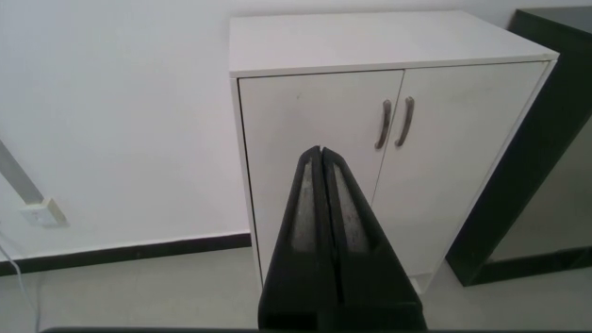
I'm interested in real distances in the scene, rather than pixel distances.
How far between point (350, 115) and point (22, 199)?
0.896m

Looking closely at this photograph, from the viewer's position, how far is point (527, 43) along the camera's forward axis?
0.521 meters

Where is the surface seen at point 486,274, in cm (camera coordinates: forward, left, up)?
(99.1, -61.6, -34.7)

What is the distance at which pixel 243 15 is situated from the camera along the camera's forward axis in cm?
62.9

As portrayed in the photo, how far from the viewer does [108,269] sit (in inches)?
40.58

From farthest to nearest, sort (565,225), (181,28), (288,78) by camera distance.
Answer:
(565,225)
(181,28)
(288,78)

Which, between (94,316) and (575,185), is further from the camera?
(94,316)

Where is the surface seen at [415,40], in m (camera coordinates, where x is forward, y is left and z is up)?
(0.520, -0.199, 0.212)

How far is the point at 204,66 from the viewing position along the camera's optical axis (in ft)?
2.242

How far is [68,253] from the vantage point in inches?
39.27

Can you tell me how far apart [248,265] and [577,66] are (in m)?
0.986

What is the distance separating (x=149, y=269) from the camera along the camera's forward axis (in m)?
1.033

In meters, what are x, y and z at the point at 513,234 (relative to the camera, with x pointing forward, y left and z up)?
(0.827, -0.584, -0.183)

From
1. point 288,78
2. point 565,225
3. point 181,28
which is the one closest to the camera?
point 288,78

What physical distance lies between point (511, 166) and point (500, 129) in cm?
25.6

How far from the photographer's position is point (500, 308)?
3.234 ft

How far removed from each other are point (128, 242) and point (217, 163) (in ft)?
1.474

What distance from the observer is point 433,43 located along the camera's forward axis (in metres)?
0.505

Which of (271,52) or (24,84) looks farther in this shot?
(24,84)

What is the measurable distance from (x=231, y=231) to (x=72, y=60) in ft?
2.146

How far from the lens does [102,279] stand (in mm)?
1006

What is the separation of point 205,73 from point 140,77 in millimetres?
140

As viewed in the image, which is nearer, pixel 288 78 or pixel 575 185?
pixel 288 78
